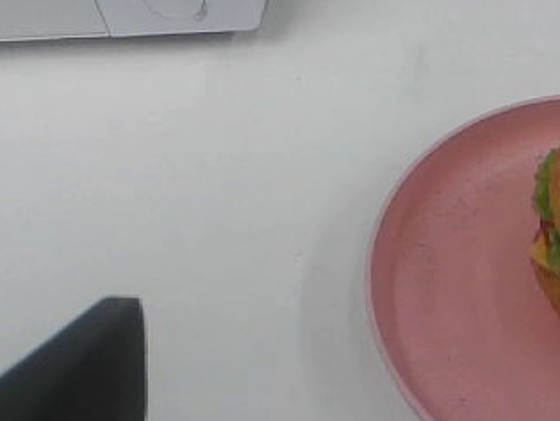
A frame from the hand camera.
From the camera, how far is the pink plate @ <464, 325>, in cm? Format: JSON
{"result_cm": 40.0}

